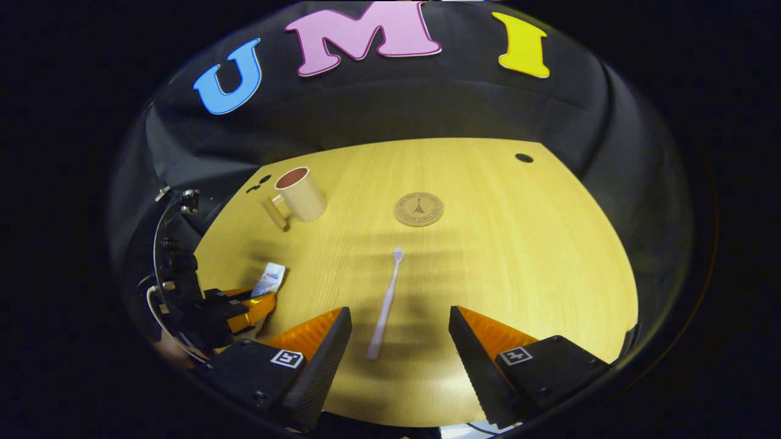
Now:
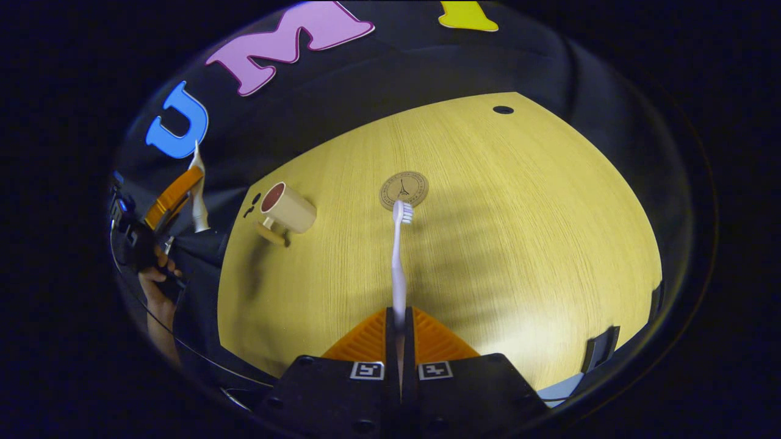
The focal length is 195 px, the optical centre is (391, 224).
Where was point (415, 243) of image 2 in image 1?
[418, 260]
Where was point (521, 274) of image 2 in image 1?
[512, 303]
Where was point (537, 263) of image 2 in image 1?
[527, 296]
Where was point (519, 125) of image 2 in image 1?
[535, 175]
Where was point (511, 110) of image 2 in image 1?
[531, 159]
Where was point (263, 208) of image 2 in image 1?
[279, 186]
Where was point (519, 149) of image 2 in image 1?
[530, 195]
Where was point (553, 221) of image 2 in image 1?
[548, 263]
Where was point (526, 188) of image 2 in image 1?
[530, 230]
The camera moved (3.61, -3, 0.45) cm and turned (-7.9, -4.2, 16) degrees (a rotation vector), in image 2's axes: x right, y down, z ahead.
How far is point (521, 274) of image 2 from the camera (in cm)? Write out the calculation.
In image 1: (512, 303)
Lens distortion: too large to triangulate
Estimated depth ≈ 19.9 cm
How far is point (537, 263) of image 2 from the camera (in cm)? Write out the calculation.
In image 1: (527, 296)
Lens distortion: too large to triangulate
Estimated depth ≈ 19.6 cm
